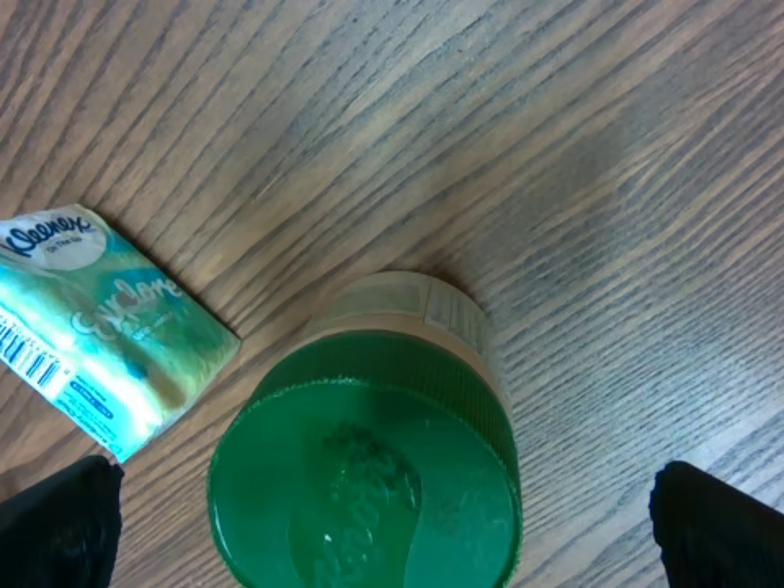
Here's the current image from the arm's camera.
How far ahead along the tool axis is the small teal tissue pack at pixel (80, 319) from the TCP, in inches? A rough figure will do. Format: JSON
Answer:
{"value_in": 2}
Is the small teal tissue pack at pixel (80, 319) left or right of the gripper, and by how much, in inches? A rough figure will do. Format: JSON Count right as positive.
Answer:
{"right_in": -3}
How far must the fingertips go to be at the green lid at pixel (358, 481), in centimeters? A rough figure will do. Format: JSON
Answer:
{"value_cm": 1}
